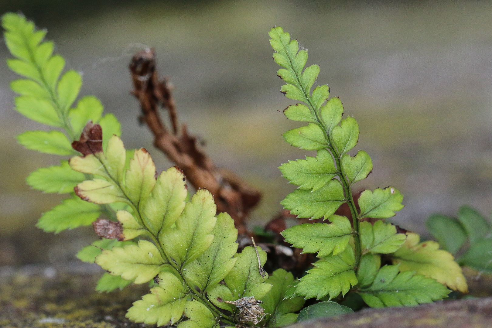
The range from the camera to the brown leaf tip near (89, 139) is 0.123 metres.
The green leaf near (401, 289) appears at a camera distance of 0.129 metres.
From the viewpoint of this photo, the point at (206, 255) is 0.127 metres away.
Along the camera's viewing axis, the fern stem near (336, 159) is 0.127 metres out.
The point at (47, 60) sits 0.143 metres from the camera.
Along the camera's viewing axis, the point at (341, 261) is 0.130 metres out.
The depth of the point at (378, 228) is 0.132 metres.
